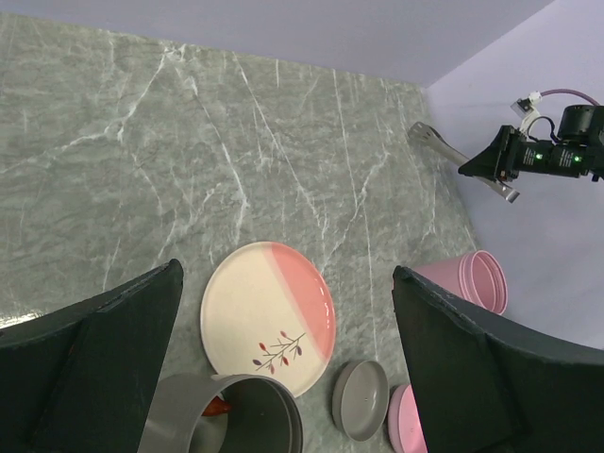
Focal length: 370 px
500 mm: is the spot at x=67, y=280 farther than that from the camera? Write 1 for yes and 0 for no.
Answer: 0
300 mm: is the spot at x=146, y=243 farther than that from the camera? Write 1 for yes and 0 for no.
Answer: 1
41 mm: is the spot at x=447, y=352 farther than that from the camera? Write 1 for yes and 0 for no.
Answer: 1
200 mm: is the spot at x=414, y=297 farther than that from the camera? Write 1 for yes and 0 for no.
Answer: 0
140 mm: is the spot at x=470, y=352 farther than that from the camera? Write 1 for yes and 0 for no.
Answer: 0
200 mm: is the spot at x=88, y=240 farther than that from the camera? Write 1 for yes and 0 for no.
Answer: 1
